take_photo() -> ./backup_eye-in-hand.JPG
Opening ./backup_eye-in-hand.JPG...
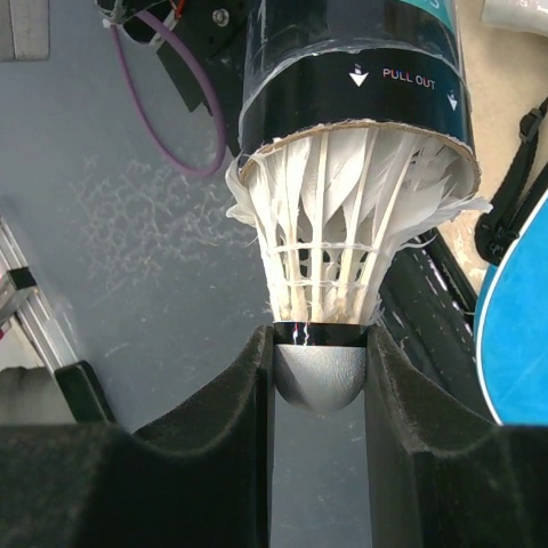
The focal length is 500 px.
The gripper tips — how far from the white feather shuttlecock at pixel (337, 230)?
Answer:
37 mm
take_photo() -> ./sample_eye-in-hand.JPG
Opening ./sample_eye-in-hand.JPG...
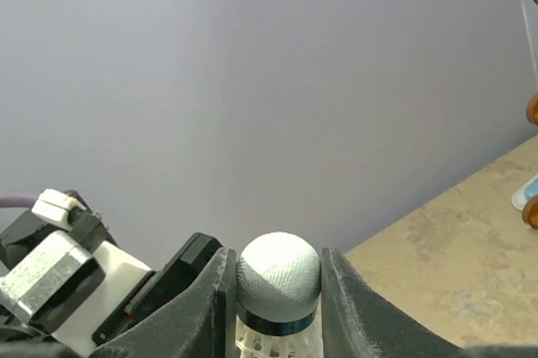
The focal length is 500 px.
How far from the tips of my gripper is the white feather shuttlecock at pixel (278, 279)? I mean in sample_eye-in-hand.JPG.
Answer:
16 mm
